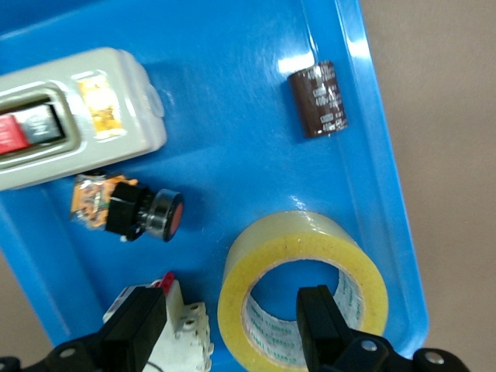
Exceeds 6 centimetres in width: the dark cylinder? No
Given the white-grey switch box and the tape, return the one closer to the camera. The white-grey switch box
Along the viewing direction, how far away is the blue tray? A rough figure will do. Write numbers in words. Twenty-one centimetres
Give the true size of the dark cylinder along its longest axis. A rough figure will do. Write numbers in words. Four centimetres
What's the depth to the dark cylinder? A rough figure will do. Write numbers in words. Eighteen centimetres
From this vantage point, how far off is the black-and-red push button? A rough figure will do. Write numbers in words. Nineteen centimetres
